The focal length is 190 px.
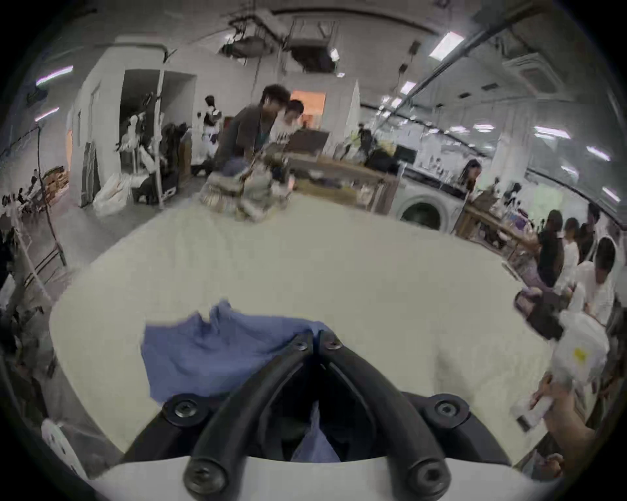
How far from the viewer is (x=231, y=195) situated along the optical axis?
673mm

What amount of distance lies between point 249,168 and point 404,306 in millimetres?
704

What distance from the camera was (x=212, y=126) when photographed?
252.9 centimetres

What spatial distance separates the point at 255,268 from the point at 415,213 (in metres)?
1.281

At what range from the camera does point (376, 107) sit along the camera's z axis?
18.089 feet

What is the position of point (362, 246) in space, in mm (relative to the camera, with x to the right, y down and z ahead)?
(165, -15, 617)

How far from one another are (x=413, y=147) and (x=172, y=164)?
320.65 inches

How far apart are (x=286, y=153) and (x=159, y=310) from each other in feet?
4.017

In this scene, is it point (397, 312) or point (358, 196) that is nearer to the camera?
point (397, 312)

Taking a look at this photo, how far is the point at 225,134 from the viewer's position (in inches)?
46.32

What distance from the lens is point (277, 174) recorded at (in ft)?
5.032

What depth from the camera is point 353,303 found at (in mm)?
404

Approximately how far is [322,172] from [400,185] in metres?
0.601

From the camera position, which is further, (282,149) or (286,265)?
(282,149)

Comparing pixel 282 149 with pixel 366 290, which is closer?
pixel 366 290

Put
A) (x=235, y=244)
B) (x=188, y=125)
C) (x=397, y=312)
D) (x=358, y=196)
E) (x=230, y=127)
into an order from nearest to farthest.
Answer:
(x=397, y=312) → (x=235, y=244) → (x=230, y=127) → (x=358, y=196) → (x=188, y=125)

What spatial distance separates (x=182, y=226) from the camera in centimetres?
51.5

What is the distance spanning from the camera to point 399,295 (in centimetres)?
44.8

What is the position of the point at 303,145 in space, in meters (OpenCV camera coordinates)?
(-0.078, -0.813, 1.279)

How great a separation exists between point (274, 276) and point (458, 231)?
5.139 ft

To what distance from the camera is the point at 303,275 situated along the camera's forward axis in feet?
1.478

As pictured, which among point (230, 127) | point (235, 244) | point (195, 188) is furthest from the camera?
point (195, 188)

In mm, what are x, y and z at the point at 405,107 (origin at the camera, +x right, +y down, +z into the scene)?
(3589, -5625, 5277)
